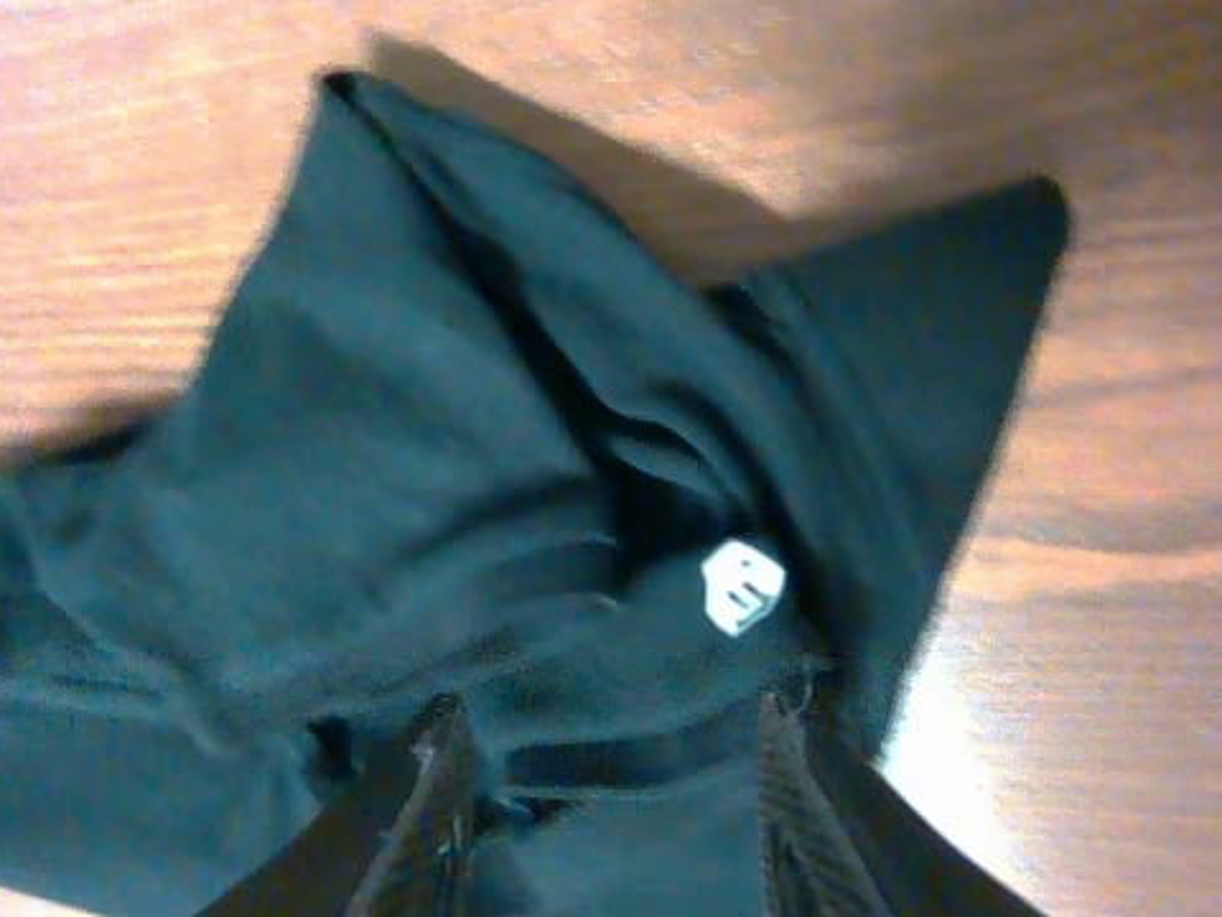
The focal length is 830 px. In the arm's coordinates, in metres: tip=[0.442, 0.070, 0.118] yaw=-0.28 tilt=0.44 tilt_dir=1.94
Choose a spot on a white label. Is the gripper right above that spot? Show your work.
White label: at (744, 574)
Where the gripper would land: (730, 568)
Offset right in the image ≈ 0.003 m
Offset up in the image ≈ -0.001 m
Image right, in the arm's axes = (cos(yaw), sin(yaw)) = (cos(-0.28), sin(-0.28)) = (0.961, -0.276)
Image up, in the arm's axes = (-sin(yaw), cos(yaw)) = (0.276, 0.961)
Move = offset right × image right + offset up × image up = 0.003 × (0.961, -0.276) + (-0.001) × (0.276, 0.961) = (0.003, -0.002) m
Target = tip + move = (0.442, 0.070) + (0.003, -0.002) = (0.445, 0.068) m
Distance to move = √(0.003² + (-0.002)²) = 0.004 m
Lined up (within 0.02 m)? 0.004 < 0.02, so yes
